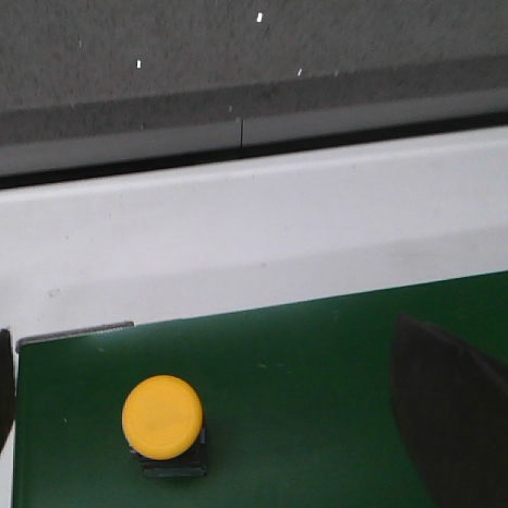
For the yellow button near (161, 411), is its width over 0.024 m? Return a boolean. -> true
